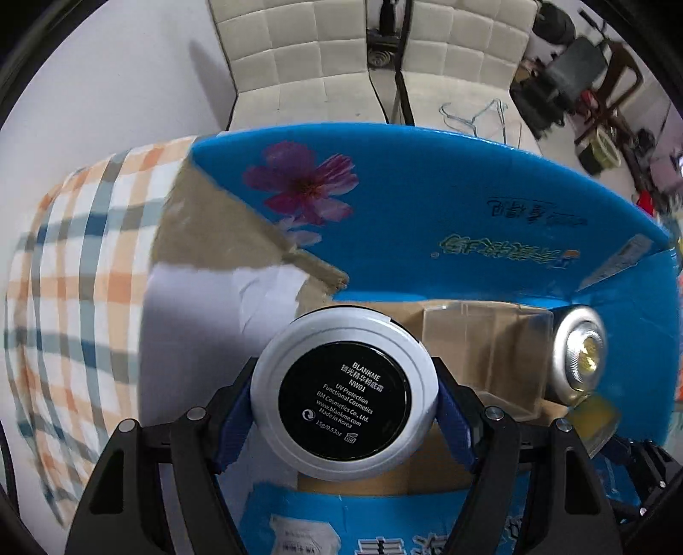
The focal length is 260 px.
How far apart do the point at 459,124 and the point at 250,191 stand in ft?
2.218

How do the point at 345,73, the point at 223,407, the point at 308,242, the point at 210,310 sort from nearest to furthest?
the point at 223,407 → the point at 210,310 → the point at 308,242 → the point at 345,73

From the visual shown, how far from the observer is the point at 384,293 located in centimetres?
17.2

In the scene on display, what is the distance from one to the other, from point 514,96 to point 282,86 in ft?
4.195

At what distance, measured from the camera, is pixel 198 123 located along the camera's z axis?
2.078 feet

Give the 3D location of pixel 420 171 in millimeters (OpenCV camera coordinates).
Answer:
(29, -45, 89)

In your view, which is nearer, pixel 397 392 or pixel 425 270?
pixel 397 392

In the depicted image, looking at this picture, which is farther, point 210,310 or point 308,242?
point 308,242

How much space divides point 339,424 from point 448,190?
0.329 ft

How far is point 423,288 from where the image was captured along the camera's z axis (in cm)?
16.7

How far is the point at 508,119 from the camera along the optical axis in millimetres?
541

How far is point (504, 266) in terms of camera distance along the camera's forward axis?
0.138m

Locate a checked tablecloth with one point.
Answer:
(77, 273)

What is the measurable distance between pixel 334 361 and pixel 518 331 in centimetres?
15.0

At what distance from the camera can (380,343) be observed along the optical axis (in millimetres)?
92

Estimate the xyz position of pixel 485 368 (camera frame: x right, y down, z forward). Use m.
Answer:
(0.105, 0.058, 0.166)

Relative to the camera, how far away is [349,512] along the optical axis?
0.445 ft

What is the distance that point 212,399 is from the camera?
0.079m
